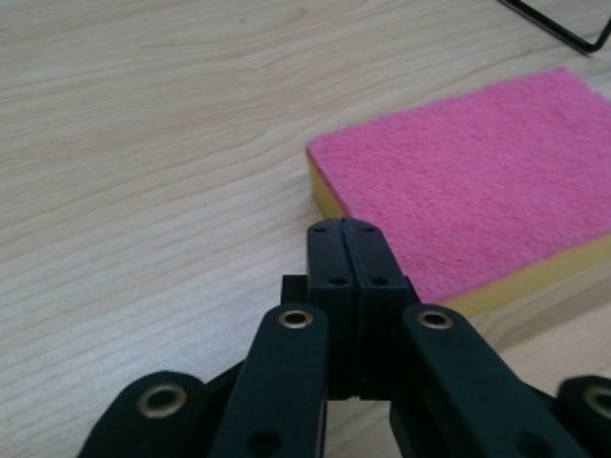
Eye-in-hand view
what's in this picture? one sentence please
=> a black gripper points at a pink and yellow sponge lying on a pale wood-grain surface, with a bit of a thin black bent rod at the top right.
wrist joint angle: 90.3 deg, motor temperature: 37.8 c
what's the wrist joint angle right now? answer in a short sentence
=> the wrist joint angle is 90.3 degrees.
So which is further, pixel 319,102 or the sponge at pixel 506,166?
=> pixel 319,102
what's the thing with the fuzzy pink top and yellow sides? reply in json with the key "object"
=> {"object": "sponge"}
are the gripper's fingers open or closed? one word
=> closed
